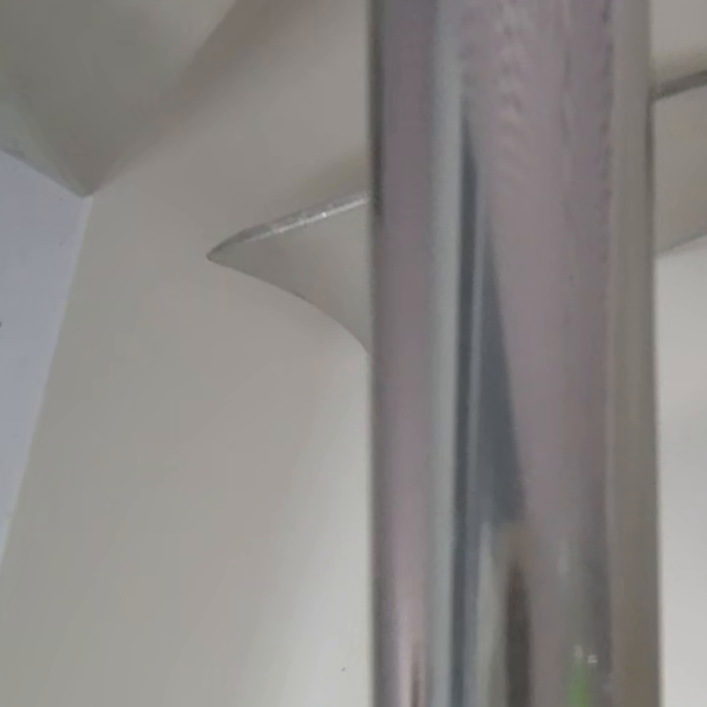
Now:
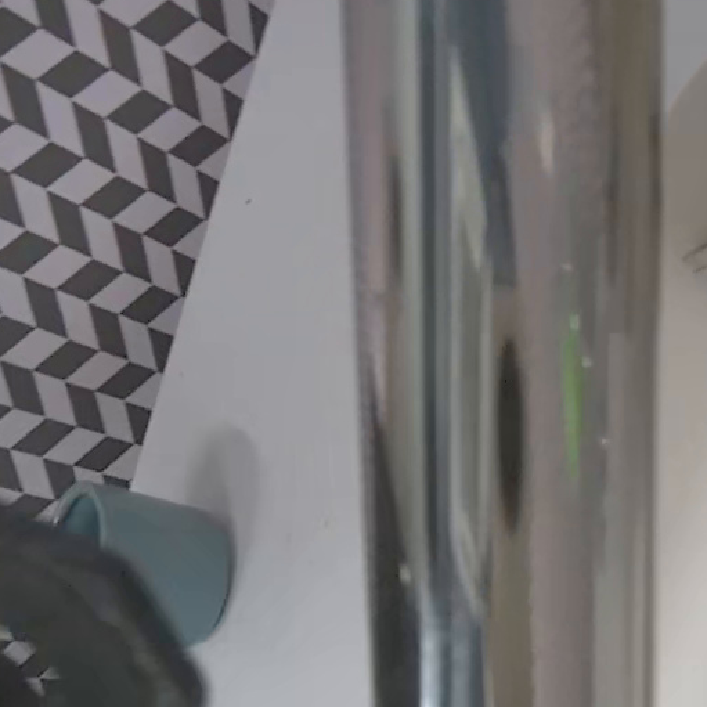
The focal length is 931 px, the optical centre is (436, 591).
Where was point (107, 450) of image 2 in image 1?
out of view
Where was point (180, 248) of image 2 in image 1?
out of view
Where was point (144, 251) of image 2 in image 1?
out of view
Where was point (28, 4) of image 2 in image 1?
out of view
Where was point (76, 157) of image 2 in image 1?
out of view
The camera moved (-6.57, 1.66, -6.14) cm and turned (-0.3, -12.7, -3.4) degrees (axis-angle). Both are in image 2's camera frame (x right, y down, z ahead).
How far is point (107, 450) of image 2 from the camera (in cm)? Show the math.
Match in image 1: out of view, so can't triangulate
Depth ≈ 63.4 cm
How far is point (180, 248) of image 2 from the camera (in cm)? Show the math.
Match in image 1: out of view, so can't triangulate
Depth ≈ 60.5 cm
